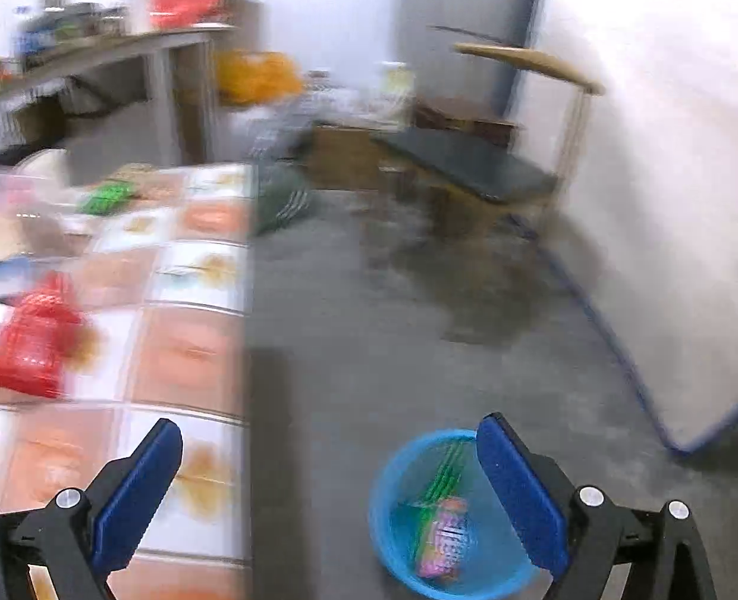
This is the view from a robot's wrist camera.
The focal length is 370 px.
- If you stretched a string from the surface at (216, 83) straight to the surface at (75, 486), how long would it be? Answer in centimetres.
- 176.2 centimetres
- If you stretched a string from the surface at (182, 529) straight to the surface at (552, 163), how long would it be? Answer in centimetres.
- 150.1 centimetres
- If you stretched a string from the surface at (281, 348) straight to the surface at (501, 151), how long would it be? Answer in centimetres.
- 76.9 centimetres
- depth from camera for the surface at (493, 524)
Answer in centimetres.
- 48.7 centimetres
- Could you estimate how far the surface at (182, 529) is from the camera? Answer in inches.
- 6.1 inches
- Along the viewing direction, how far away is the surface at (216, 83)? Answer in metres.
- 1.391 metres
